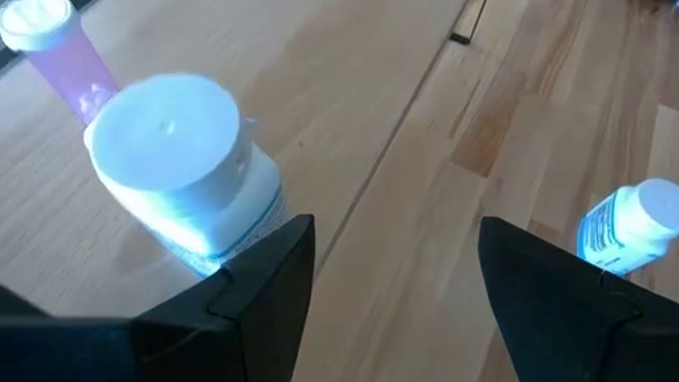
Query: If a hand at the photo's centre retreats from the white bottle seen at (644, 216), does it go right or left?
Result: left
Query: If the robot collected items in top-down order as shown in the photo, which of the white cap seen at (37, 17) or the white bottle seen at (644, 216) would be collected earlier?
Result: the white cap
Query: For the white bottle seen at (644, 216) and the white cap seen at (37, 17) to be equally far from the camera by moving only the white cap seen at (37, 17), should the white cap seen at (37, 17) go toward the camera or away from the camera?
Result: away from the camera
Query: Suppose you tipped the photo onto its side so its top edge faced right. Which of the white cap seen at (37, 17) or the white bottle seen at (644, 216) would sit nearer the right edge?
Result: the white cap
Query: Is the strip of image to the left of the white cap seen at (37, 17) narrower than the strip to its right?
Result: yes
